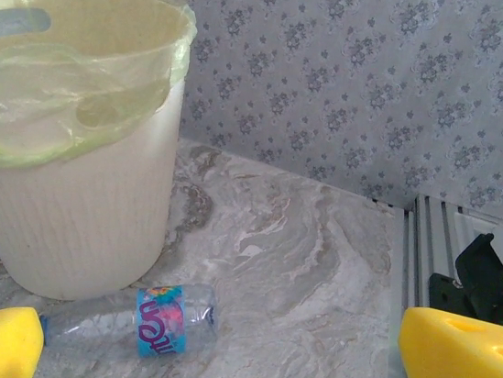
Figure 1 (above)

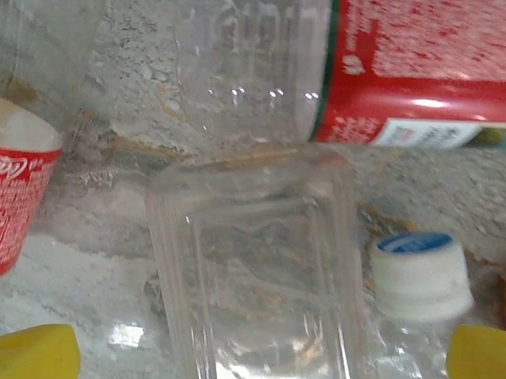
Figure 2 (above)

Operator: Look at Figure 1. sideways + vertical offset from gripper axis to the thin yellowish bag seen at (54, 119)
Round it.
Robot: 12 centimeters to the left, 1 centimeter up
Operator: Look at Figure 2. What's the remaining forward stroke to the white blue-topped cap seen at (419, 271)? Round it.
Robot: 4 centimeters
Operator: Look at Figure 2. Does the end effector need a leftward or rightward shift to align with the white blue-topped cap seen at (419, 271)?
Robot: Right
